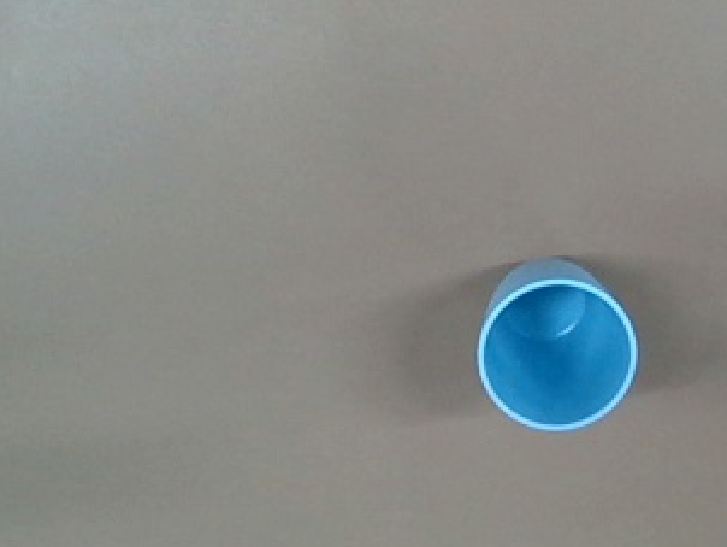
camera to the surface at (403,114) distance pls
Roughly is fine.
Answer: 21 in
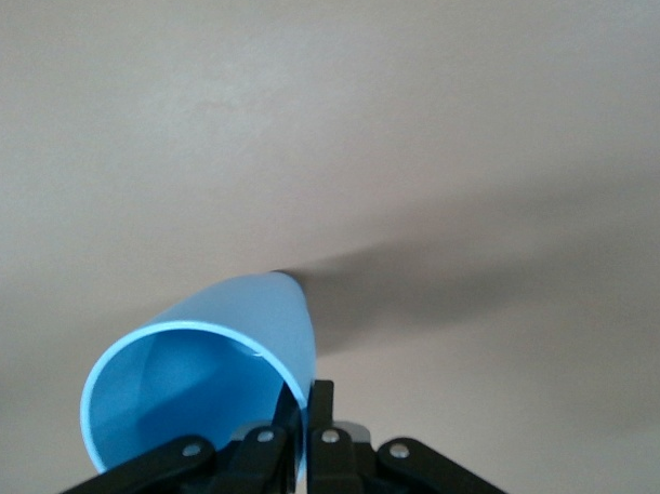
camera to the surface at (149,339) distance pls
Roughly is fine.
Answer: 7 in
